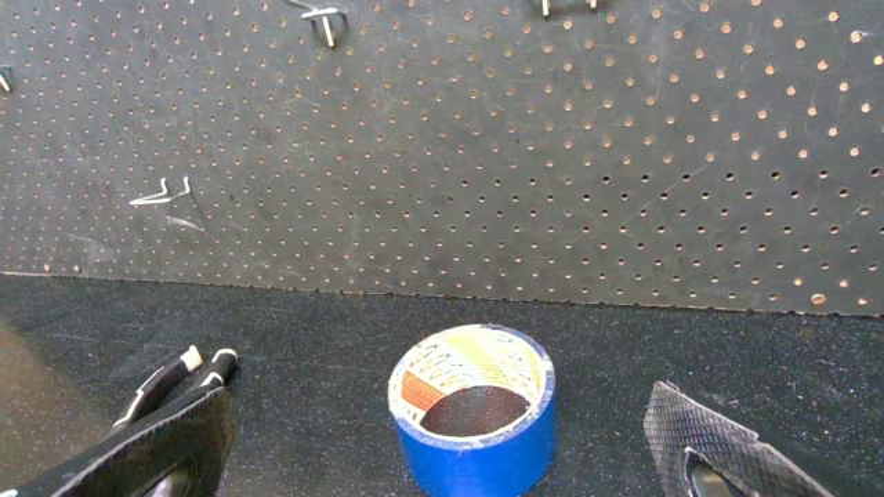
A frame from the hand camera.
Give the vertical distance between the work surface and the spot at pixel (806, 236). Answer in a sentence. Relative to the work surface, the height of the spot at pixel (806, 236) is 0.058 meters.
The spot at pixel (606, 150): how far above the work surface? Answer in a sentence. Relative to the work surface, the height of the spot at pixel (606, 150) is 0.118 meters.
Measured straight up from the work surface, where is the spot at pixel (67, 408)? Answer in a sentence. The spot at pixel (67, 408) is 0.000 meters above the work surface.
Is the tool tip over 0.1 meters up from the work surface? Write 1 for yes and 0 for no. 1
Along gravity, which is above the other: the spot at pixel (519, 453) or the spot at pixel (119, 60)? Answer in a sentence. Of the spot at pixel (519, 453) and the spot at pixel (119, 60), the spot at pixel (119, 60) is higher.
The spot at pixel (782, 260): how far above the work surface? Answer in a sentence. The spot at pixel (782, 260) is 0.040 meters above the work surface.
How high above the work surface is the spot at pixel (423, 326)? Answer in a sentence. Measured up from the work surface, the spot at pixel (423, 326) is at 0.000 meters.
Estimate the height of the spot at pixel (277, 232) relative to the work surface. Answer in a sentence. Measured up from the work surface, the spot at pixel (277, 232) is at 0.043 meters.
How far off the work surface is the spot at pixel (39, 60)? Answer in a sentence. Measured up from the work surface, the spot at pixel (39, 60) is at 0.219 meters.
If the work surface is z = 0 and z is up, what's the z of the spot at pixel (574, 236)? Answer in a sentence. Relative to the work surface, the height of the spot at pixel (574, 236) is 0.052 meters.
